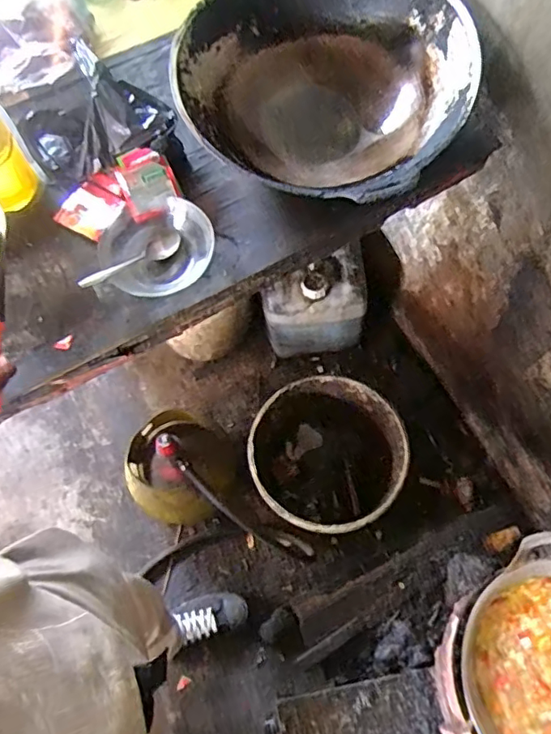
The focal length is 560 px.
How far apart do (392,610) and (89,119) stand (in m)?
0.872

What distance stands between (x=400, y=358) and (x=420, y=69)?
0.816 metres

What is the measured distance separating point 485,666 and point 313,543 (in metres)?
0.648

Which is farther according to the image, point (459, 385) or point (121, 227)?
point (459, 385)

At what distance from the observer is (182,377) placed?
1512mm

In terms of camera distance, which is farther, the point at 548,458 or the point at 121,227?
the point at 548,458

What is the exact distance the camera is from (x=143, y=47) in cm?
95.5

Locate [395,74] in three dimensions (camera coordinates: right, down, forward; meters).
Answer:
(0.186, -0.456, 0.869)

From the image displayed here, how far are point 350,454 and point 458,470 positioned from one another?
0.299 metres

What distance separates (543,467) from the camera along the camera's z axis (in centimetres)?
122.6

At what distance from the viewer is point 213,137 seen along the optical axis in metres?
0.787

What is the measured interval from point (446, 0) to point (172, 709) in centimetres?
142.5

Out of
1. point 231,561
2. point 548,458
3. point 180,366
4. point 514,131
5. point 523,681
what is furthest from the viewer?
point 180,366

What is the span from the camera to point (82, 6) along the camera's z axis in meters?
0.944

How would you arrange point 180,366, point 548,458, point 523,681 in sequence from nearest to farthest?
point 523,681 < point 548,458 < point 180,366

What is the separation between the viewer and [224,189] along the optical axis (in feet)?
2.802

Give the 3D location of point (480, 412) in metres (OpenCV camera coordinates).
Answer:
(0.510, 0.114, 1.382)

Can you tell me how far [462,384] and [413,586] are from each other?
646 millimetres

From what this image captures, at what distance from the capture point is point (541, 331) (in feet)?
3.309

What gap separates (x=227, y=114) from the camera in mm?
849

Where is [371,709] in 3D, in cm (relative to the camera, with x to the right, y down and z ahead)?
(13.1, 46.6, 75.8)

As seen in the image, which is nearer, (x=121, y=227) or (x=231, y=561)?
(x=121, y=227)

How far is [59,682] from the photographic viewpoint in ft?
1.149
